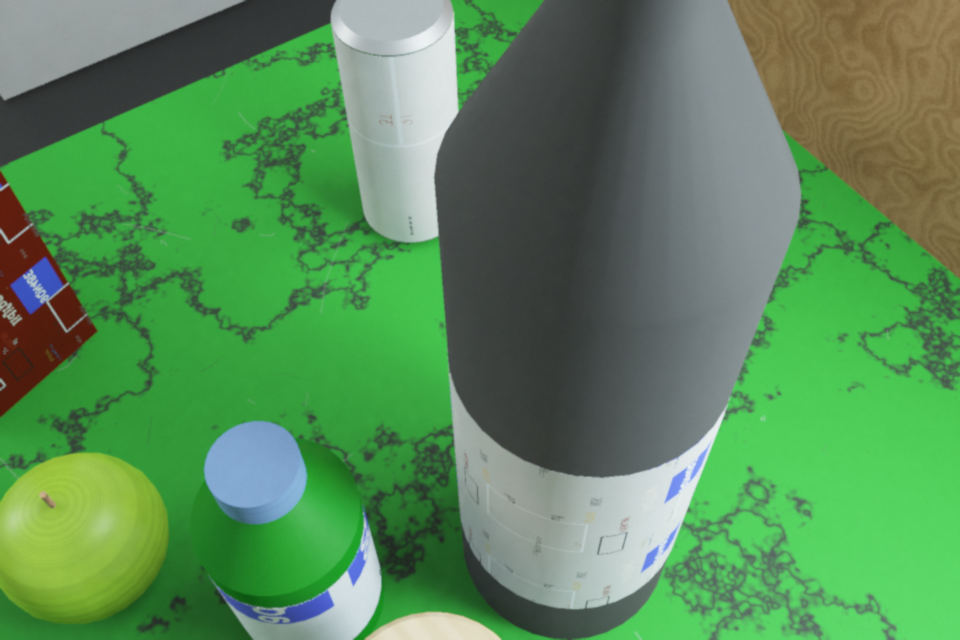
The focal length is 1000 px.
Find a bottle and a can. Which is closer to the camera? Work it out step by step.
Bottle: pixel (286, 537), depth ≈ 32.3 cm
Can: pixel (397, 105), depth ≈ 44.0 cm
Depths: 32.3 < 44.0
Answer: bottle
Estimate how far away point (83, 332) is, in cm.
48.8
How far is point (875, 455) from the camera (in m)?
0.453
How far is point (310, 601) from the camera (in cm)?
34.3
